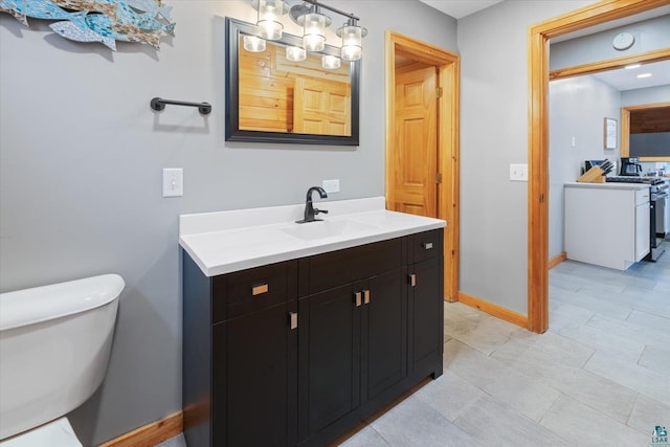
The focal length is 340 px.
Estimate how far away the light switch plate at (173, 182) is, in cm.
154.1
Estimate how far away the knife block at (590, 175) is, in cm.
449.6
